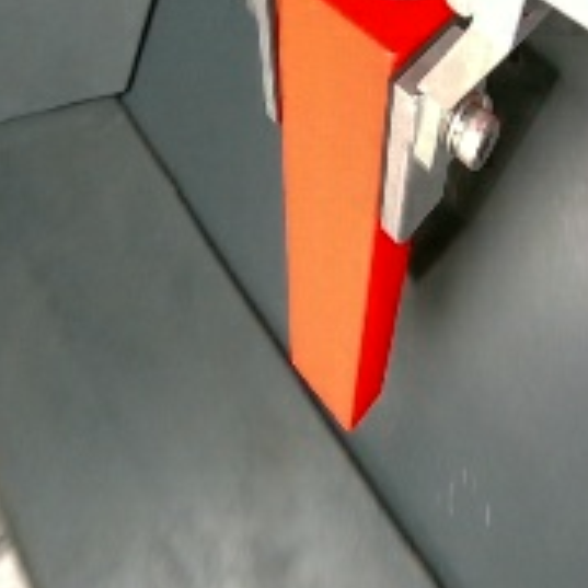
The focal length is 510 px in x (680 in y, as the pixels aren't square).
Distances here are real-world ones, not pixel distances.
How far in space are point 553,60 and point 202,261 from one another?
274 millimetres

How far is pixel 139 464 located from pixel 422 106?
33.2cm

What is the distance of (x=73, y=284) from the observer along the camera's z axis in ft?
1.393

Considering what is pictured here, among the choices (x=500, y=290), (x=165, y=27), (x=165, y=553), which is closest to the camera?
(x=500, y=290)

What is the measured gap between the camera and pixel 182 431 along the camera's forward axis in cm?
38.0

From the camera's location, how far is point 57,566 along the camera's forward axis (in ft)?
1.203

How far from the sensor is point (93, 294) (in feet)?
1.377

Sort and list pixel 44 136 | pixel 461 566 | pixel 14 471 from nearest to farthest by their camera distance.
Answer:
pixel 461 566 < pixel 14 471 < pixel 44 136

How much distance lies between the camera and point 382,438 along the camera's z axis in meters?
0.352

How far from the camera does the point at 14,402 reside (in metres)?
0.403

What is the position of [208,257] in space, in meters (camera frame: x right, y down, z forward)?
(-0.068, -0.022, 0.416)

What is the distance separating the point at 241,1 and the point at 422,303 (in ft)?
0.695

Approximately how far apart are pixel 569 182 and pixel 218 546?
27.7cm

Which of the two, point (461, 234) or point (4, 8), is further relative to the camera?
point (4, 8)

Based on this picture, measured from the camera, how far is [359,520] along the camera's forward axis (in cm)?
34.8

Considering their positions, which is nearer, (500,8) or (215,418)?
(500,8)

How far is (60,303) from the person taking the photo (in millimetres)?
421

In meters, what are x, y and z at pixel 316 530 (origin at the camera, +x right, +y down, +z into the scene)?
(0.016, 0.118, 0.350)

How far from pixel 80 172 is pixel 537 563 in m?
0.414

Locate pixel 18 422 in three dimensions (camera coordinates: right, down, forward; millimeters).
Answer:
(-205, 71, 399)

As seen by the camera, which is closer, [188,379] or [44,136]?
[188,379]

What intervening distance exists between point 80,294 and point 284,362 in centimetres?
17.2

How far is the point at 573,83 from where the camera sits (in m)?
0.246
